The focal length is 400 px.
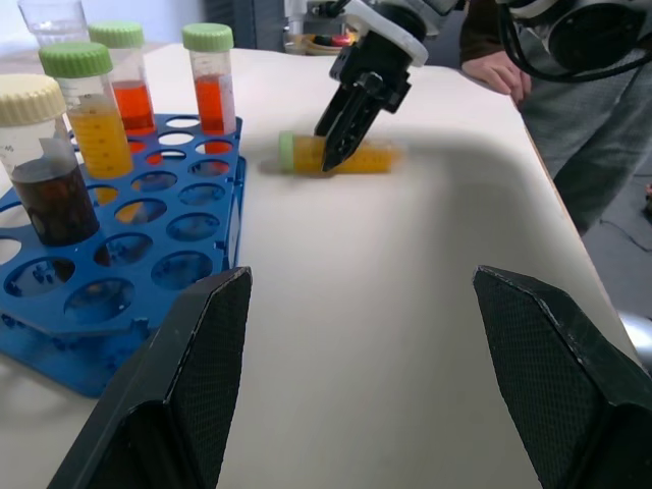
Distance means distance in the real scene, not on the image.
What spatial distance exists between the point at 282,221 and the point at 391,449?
17.7 cm

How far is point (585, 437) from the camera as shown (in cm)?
6.2

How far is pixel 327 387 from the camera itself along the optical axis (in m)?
0.188

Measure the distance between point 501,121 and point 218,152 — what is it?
35.9 cm

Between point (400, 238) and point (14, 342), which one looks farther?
point (400, 238)

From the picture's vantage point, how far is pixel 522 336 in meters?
0.078

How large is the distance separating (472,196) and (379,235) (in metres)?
0.105

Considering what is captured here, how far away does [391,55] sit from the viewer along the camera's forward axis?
1.021 feet

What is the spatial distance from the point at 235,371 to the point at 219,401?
13 millimetres

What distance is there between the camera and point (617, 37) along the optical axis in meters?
0.282

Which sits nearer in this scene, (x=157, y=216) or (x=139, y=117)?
(x=157, y=216)

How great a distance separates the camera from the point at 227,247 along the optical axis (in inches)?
8.40

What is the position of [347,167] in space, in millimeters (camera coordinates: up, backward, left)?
(70, -356, -18)

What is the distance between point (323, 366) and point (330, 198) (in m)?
0.160

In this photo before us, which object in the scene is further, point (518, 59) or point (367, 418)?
point (518, 59)

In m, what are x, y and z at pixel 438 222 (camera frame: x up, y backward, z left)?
(0.018, -0.303, -0.084)

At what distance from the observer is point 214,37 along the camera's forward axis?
278mm

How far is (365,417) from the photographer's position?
0.176 meters

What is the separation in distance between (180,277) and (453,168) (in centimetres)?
27.3

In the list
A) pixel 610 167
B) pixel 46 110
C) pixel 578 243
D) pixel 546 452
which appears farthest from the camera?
pixel 610 167

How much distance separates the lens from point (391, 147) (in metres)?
0.356

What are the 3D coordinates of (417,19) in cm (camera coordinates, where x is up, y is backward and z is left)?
(17.6, -30.7, -7.0)

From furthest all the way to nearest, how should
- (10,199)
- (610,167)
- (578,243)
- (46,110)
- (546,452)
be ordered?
(610,167) → (578,243) → (10,199) → (46,110) → (546,452)
